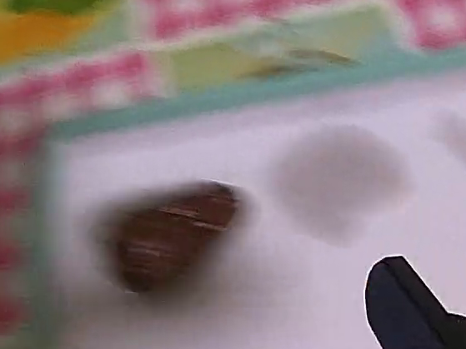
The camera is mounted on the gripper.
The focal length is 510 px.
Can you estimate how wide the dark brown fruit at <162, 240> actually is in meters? 0.027
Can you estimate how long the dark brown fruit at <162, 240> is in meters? 0.050
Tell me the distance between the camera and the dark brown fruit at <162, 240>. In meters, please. 0.173
